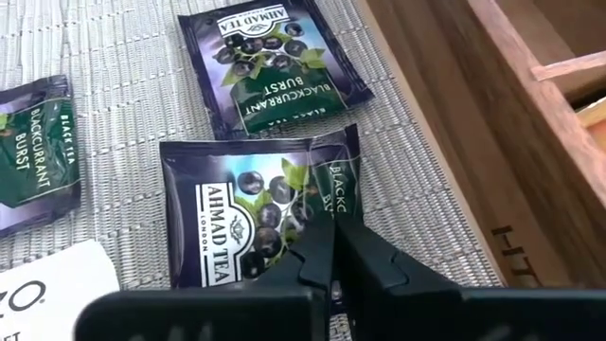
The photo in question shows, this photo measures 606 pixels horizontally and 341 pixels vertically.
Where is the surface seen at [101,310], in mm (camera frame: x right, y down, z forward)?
(-23, 15, 34)

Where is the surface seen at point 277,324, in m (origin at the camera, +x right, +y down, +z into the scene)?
(-0.004, 0.017, 0.035)

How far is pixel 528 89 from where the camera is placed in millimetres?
83

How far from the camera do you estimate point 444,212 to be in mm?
104

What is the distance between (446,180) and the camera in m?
0.108

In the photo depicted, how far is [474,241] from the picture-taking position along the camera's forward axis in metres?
0.100

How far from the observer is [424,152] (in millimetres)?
111

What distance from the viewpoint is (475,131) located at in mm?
101

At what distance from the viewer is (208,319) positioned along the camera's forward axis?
1.35 inches

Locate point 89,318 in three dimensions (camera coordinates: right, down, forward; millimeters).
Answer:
(-25, 16, 34)

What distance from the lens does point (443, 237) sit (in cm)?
10.1

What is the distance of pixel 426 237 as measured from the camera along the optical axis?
100 mm
